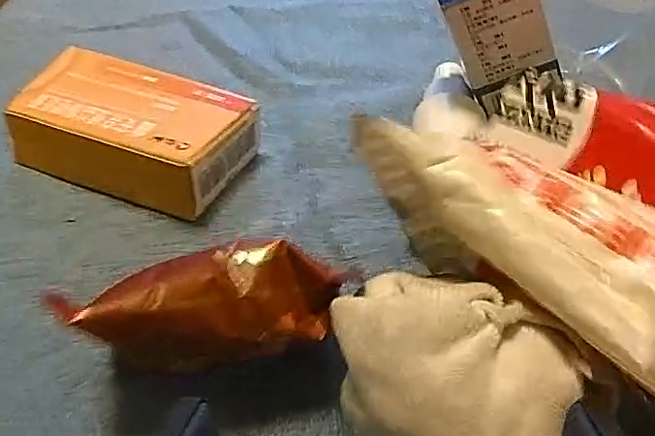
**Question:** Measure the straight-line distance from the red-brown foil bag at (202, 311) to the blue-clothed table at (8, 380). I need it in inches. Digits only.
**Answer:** 3.0

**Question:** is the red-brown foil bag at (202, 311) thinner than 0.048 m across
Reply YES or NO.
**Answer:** YES

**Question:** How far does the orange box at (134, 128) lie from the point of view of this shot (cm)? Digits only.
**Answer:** 19.1

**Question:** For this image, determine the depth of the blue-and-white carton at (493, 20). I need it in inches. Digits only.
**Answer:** 7.6

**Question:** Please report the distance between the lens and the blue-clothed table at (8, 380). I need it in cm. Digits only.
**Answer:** 14.5

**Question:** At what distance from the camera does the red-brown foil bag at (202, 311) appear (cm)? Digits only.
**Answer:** 12.5

